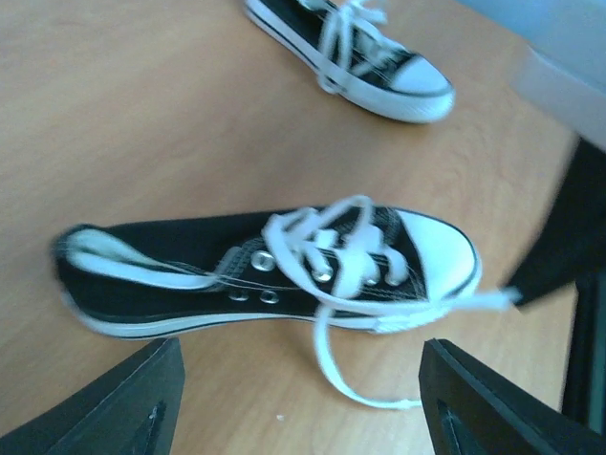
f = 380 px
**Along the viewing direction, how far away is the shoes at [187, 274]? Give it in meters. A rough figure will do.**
Close to 0.19 m.

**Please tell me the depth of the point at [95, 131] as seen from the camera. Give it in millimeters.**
I'd estimate 279 mm.

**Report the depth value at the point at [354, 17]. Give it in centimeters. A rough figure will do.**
35 cm.

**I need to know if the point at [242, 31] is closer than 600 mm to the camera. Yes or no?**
Yes

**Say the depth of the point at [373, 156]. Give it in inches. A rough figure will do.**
Estimated at 13 in.

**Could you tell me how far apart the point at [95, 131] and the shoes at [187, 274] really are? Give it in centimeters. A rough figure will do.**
17 cm or so.

